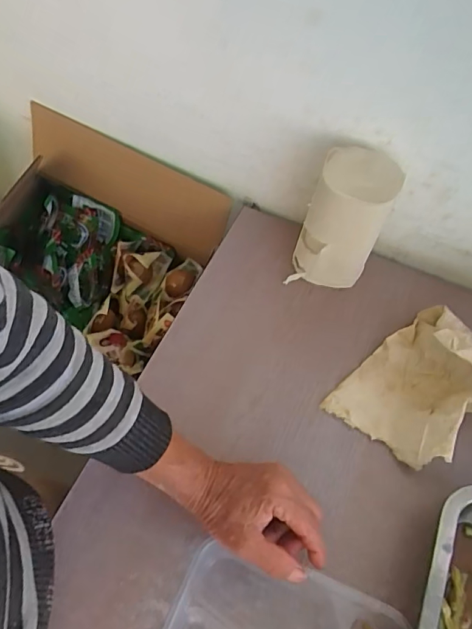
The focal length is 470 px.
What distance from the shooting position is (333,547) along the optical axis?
0.42m

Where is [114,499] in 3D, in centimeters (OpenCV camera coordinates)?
(-10.9, 16.6, 42.5)

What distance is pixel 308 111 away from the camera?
19.01 inches

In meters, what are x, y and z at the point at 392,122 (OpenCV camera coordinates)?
(0.150, -0.183, 0.454)

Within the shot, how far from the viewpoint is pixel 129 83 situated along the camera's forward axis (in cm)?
55.7

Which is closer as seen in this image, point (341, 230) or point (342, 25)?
point (342, 25)

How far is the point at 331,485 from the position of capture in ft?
1.46

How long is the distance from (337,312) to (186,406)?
0.656 ft

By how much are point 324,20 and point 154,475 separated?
39.3 centimetres

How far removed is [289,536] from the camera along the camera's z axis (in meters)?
0.40

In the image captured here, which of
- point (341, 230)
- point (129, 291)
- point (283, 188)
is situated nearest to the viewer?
point (341, 230)

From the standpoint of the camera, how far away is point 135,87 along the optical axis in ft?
1.83

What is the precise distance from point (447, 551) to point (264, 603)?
0.15m

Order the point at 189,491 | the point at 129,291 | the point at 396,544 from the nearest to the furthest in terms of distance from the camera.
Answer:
the point at 189,491 → the point at 396,544 → the point at 129,291

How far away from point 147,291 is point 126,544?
39.5 centimetres

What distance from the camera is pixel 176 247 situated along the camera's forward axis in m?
0.72

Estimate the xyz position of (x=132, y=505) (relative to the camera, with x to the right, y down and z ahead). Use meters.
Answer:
(-0.092, 0.171, 0.425)

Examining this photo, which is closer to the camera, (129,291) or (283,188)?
(283,188)

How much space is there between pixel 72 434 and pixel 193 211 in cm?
40.1

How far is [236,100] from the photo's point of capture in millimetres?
517

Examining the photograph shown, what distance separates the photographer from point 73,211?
0.73 meters

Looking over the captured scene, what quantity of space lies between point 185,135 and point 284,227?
17.2 centimetres

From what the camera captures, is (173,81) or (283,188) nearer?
(173,81)
